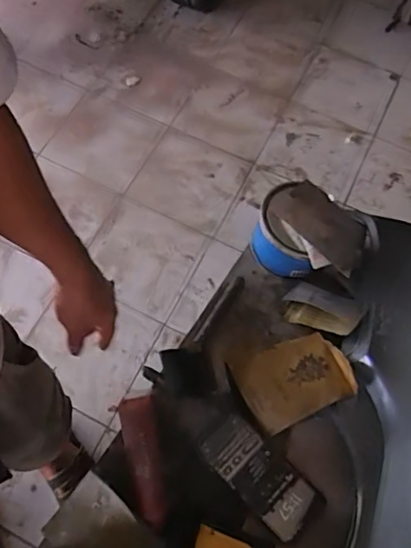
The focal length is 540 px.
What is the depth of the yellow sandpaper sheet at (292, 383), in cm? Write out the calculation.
Edges: (244, 402), (341, 351)
Real size parallel to the image plane ≈ 15.5 cm
Apparent size = √((341 - 244)² + (402 - 351)²) = 110 px
Distance from the camera = focal length · real size / apparent size = 540 · 15.5 / 110 = 76.1 cm
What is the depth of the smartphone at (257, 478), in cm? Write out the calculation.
Edges: (212, 430), (304, 522)
Real size parallel to the image plane ≈ 17.3 cm
Apparent size = √((304 - 212)² + (522 - 430)²) = 130 px
Distance from the camera = focal length · real size / apparent size = 540 · 17.3 / 130 = 71.9 cm
